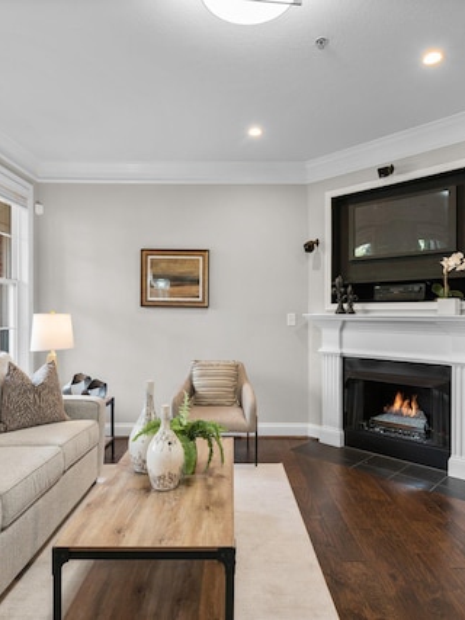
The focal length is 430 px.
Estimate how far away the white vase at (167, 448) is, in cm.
194.5
